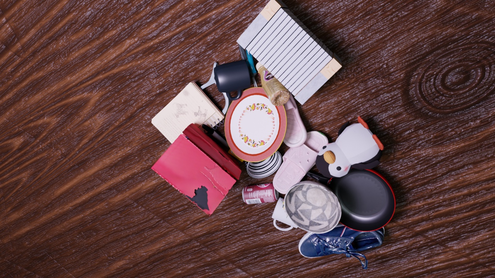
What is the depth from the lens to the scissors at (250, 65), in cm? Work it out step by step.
Edges: (240, 45), (254, 86)
Actual size across the view ≈ 13.1 cm
Apparent size = √((254 - 240)² + (86 - 45)²) = 43 px
Focal length ≈ 350 px
Distance = focal length · actual size / apparent size = 350 · 13.1 / 43 = 106.6 cm
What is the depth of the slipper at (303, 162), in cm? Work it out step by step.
Edges: (322, 133), (274, 188)
Actual size across the view ≈ 22.7 cm
Apparent size = √((322 - 274)² + (188 - 133)²) = 73 px
Distance = focal length · actual size / apparent size = 350 · 22.7 / 73 = 108.8 cm
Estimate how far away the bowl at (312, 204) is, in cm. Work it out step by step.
Edges: (285, 207), (341, 207)
Actual size across the view ≈ 17.5 cm
Apparent size = 341 - 285 = 56 px
Distance = focal length · actual size / apparent size = 350 · 17.5 / 56 = 109.4 cm
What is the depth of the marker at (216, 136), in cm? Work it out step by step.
Edges: (201, 125), (227, 143)
Actual size across the view ≈ 10.4 cm
Apparent size = √((227 - 201)² + (143 - 125)²) = 32 px
Distance = focal length · actual size / apparent size = 350 · 10.4 / 32 = 113.8 cm
